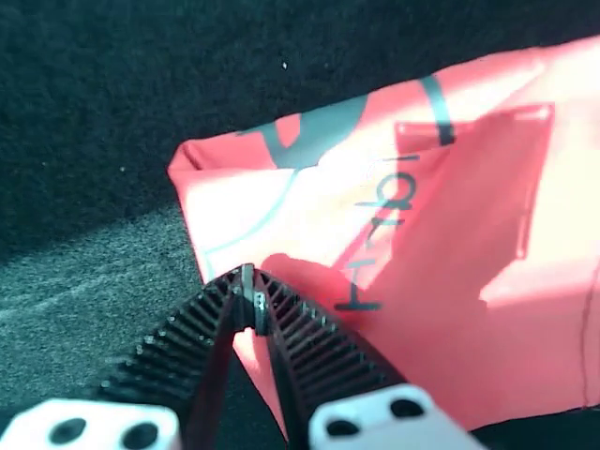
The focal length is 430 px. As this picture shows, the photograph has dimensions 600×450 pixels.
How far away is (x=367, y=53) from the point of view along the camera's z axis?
129mm

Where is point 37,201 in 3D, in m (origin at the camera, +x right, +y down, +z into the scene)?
(-0.086, -0.006, 0.147)

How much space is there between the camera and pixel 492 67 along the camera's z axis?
0.12 m

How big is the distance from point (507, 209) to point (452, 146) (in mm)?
25

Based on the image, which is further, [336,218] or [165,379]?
[336,218]

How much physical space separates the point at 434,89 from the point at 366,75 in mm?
21

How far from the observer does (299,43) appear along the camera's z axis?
0.13 metres

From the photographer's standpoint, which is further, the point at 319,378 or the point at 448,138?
the point at 448,138

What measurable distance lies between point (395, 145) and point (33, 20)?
0.11 meters

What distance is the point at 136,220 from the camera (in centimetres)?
15.0

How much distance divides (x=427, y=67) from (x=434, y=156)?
27 mm

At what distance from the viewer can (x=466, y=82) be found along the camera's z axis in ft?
0.41

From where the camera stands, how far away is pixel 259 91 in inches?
5.26

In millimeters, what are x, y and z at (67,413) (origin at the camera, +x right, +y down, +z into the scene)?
(-37, 33, 72)

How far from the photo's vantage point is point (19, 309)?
0.16 metres

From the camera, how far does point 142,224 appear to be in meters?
0.15

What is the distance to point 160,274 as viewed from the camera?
15.8cm

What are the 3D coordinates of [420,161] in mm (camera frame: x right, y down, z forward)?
(39, -17, 128)

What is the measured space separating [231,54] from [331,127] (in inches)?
1.50

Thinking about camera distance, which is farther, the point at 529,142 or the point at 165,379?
the point at 529,142

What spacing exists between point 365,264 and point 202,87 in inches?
2.96
